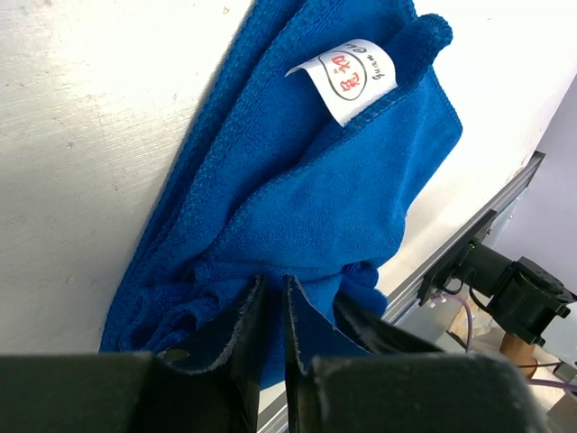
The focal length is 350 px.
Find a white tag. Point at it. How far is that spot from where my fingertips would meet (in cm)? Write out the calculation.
Where the fingertips would meet: at (274, 277), depth ≈ 14.8 cm
White tag: at (353, 74), depth ≈ 11.4 cm
Forward = object depth − fingertip depth = 11.4 − 14.8 = -3.4 cm
Right of the fingertips ≈ 2.7 cm
Down from the fingertips ≈ -7.1 cm
Total distance = √(forward² + right² + down²) = √((-3.4)² + 2.7² + (-7.1)²) = 8.3 cm
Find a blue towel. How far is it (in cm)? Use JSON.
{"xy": [303, 196], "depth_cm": 14.9}
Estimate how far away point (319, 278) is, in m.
0.18
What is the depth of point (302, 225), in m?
0.15
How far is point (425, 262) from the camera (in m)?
0.44
